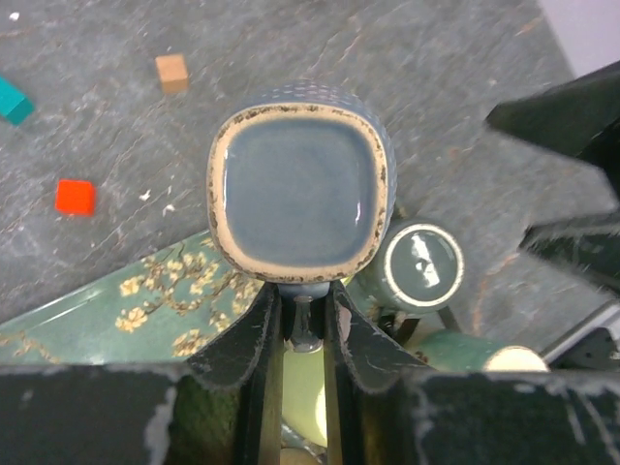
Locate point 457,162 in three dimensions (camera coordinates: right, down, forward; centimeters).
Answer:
(17.9, -8.5, 50.8)

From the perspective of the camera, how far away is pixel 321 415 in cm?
30.1

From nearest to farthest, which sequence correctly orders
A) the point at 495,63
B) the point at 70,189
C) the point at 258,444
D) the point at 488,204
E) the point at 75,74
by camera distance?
the point at 258,444, the point at 70,189, the point at 75,74, the point at 488,204, the point at 495,63

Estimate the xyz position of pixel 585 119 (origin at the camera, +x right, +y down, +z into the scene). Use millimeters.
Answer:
(144, -59, 217)

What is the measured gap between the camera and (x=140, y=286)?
37.5 cm

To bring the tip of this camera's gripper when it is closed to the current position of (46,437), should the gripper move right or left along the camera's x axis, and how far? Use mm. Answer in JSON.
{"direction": "left", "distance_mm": 18}

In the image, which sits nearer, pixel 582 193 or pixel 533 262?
pixel 533 262

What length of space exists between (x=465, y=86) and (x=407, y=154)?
5.24 inches

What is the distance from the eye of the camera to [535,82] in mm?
569

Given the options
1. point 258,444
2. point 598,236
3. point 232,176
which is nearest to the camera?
point 258,444

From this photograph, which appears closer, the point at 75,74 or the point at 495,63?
the point at 75,74

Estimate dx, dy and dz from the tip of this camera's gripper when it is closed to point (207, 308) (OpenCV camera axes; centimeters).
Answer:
(-9.3, 5.2, 24.0)

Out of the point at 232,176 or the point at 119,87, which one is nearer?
the point at 232,176

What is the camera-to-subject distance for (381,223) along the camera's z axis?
0.098 metres

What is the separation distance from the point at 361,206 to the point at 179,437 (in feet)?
0.227

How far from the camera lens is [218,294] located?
1.292ft

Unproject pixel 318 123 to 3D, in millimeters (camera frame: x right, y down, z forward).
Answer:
(2, -24, 93)

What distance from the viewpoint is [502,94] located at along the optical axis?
546 mm

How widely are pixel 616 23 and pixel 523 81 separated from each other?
142 mm

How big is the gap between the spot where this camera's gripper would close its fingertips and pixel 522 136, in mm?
159

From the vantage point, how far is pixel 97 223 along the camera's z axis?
0.377 m

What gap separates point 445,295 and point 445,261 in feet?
0.098

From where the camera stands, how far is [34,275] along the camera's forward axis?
0.356 m

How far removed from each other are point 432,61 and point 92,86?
388 mm

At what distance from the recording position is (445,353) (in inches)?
13.91

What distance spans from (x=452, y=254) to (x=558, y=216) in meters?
0.272

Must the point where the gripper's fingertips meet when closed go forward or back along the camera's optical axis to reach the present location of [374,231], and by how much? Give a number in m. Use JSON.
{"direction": "back", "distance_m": 0.051}
